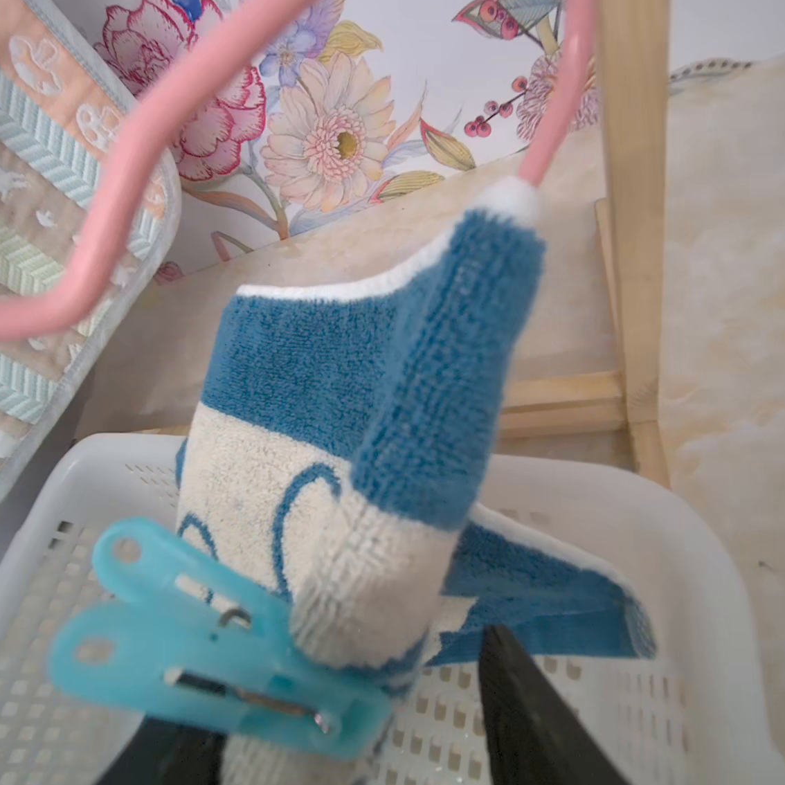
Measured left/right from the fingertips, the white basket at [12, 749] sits 19.8 centimeters left.
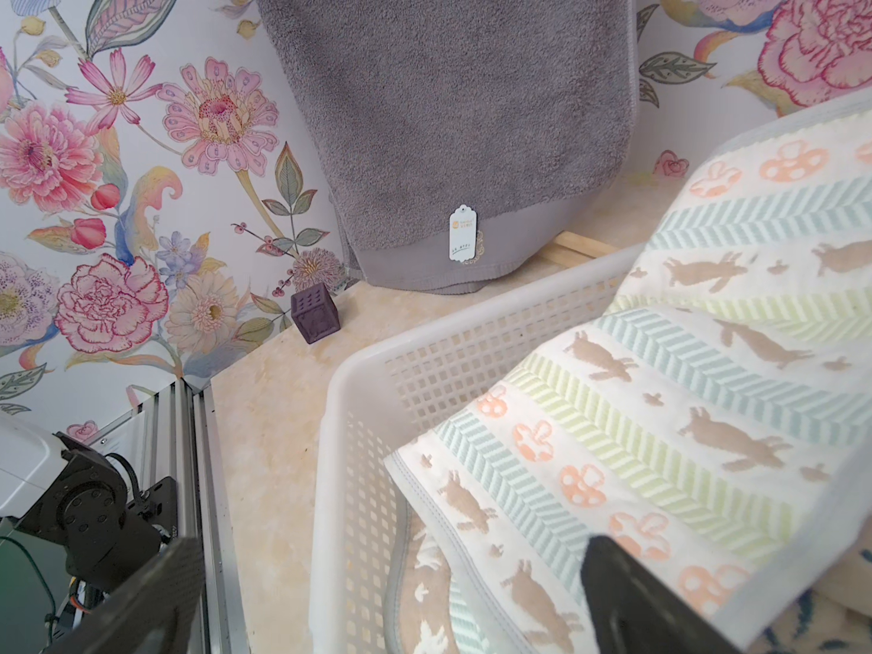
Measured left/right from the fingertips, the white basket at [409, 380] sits 1.5 centimeters right.
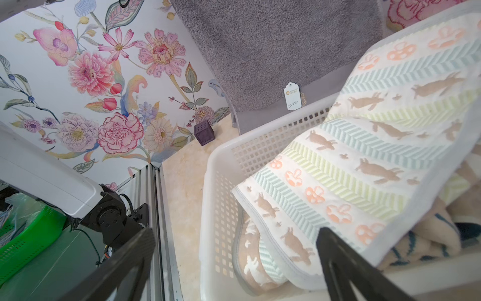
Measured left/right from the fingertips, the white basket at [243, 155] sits 1.5 centimeters right.
